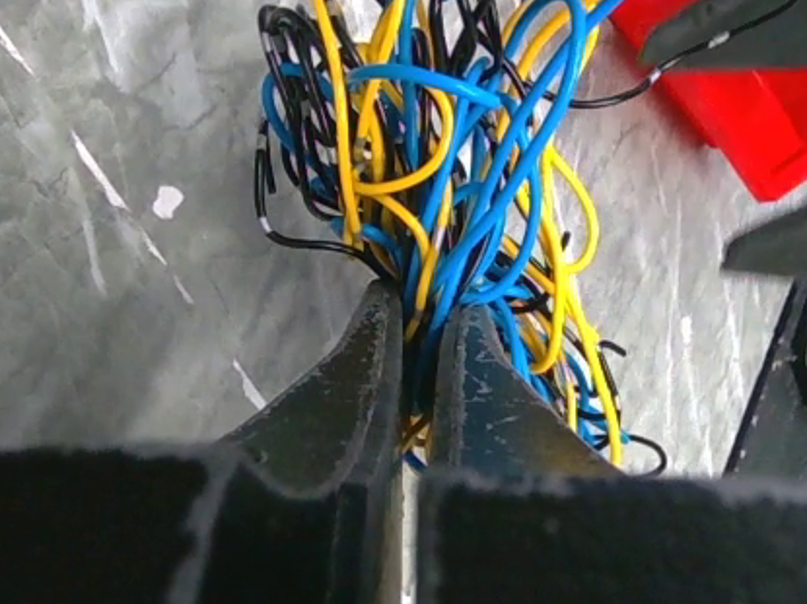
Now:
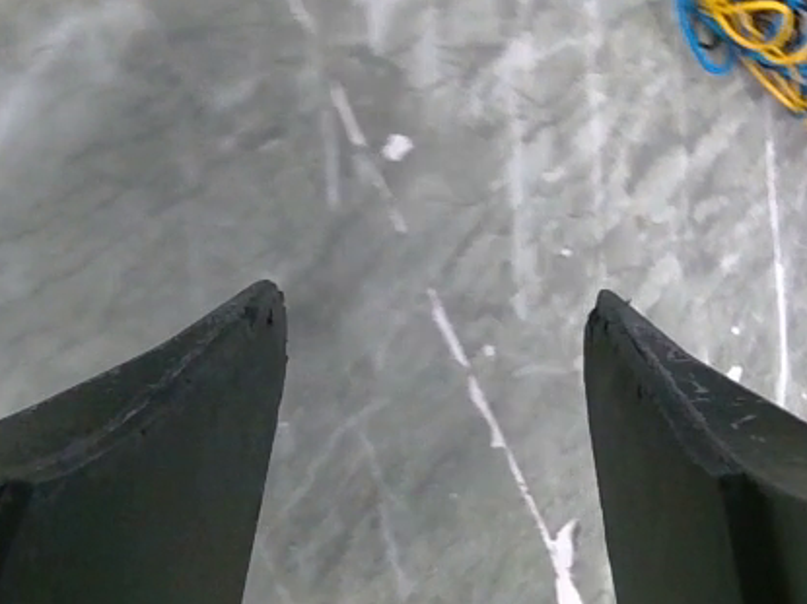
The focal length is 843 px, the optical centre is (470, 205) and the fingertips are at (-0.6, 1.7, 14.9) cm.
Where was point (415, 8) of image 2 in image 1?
[161, 27]
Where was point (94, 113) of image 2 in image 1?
out of view
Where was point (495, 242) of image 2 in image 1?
[297, 289]
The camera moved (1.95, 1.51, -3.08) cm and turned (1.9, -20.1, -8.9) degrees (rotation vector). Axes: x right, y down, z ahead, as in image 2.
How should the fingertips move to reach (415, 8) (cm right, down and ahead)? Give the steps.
In image 1: (161, 27)
Lens distortion: small
With the camera's turn undone = (161, 27) rotated by (-1.9, 20.1, 8.9) degrees = (496, 45)
Shift in x = 496 − 415 = 81 px
Pixels from centre = 496 − 470 = 26 px
Depth = (focal length × move right − pixels from centre × move ahead) / shift = (843 × 1.95 − 26 × (-3.08)) / 81 = (1643.85 − (-80.08)) / 81 = 1723.93 / 81 = 21.3 cm
Right of the camera = (x − centre x) × depth / focal length = (415 − 470) × 21.3 / 843 = -1.4 cm
Down from the camera = (y − centre y) × depth / focal length = (8 − 205) × 21.3 / 843 = -5.0 cm
From the fingertips = (right, down, depth) − fingertips = (-1.4, -5.0, 21.3) − (-0.6, 1.7, 14.9) = (-0.8, -6.7, 6.4) cm
Between the fingers? no
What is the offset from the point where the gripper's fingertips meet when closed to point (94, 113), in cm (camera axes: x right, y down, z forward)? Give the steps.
In image 1: out of view, so can't triangulate
Depth by eye ≈ 17.6 cm
Right of the camera = (x − centre x) × depth / focal length = (94 − 470) × 17.6 / 843 = -7.9 cm
Down from the camera = (y − centre y) × depth / focal length = (113 − 205) × 17.6 / 843 = -1.9 cm
From the fingertips = (right, down, depth) − fingertips = (-7.9, -1.9, 17.6) − (-0.6, 1.7, 14.9) = (-7.3, -3.6, 2.7) cm
Between the fingers? no
